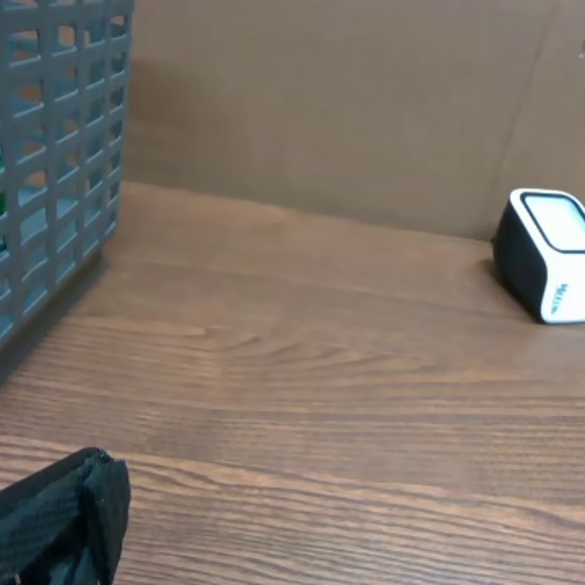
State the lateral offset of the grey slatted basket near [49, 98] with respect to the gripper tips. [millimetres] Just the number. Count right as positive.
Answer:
-167
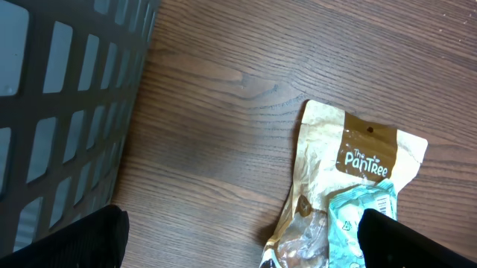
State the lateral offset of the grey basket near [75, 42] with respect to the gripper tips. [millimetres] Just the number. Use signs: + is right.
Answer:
-73
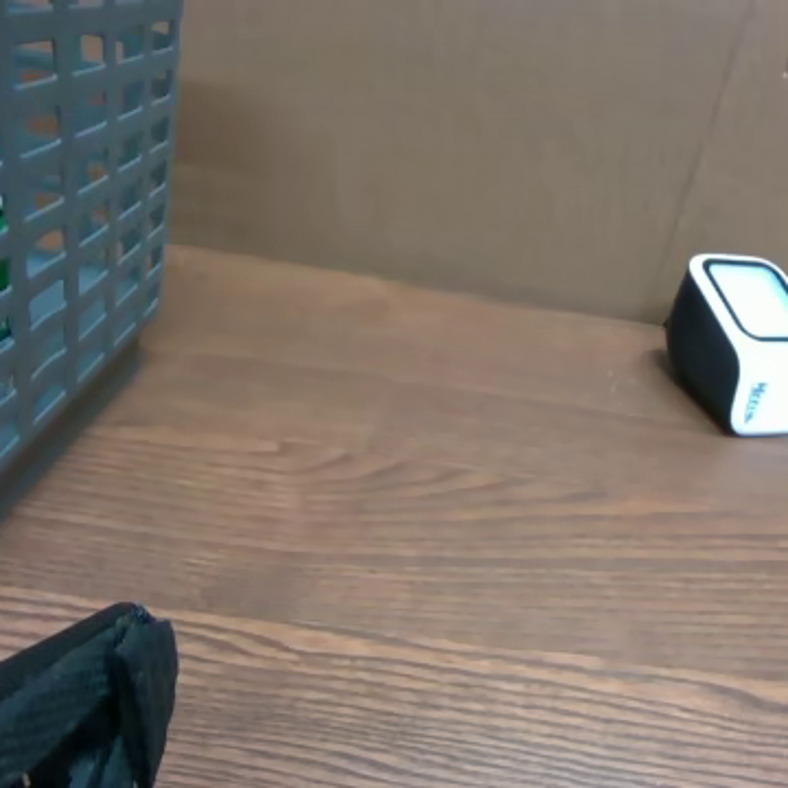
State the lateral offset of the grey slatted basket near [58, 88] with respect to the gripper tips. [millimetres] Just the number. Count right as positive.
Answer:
-163
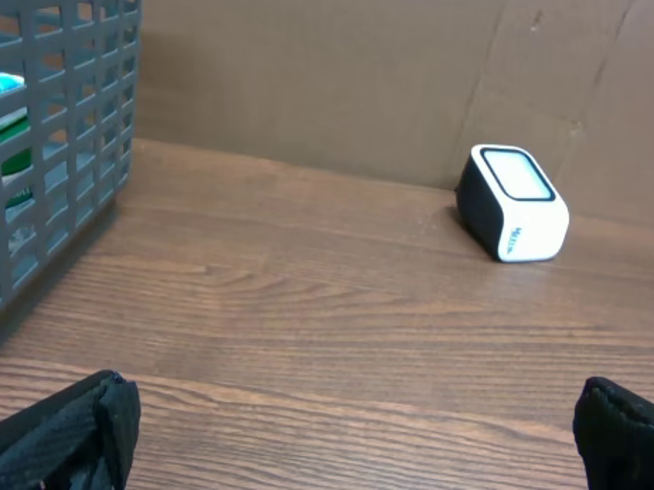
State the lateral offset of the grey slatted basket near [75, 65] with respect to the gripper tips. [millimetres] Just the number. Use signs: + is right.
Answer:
-169
